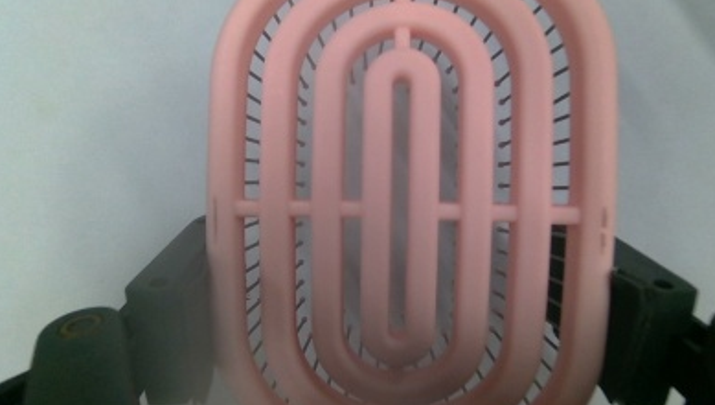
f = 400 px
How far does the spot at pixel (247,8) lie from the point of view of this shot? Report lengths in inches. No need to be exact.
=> 3 in or so.
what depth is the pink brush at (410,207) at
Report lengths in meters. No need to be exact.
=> 0.07 m from the camera.
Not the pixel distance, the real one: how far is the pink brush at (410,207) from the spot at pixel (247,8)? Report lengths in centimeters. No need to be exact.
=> Around 5 cm, point to point.
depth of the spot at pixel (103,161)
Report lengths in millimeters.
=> Looks like 129 mm.
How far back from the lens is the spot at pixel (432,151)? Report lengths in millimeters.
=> Depth: 66 mm.
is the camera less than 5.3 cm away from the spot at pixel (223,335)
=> No.
